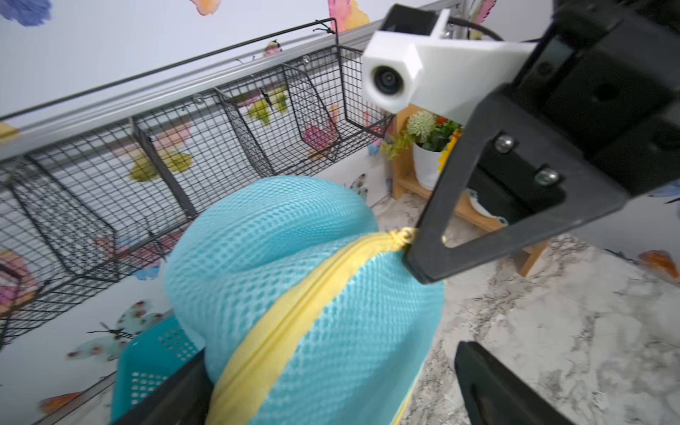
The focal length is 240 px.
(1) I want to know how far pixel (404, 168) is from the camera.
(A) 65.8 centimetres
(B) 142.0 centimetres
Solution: (A)
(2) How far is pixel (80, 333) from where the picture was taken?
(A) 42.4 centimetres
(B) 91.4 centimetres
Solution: (A)
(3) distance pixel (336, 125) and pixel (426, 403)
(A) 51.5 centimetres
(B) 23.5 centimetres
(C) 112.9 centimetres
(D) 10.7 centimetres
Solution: (A)
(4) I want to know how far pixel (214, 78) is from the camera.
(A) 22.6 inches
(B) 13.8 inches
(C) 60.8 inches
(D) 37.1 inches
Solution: (B)
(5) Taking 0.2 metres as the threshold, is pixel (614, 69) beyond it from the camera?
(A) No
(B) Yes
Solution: (A)
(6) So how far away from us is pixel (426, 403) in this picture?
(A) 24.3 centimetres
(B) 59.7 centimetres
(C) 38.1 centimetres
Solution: (C)
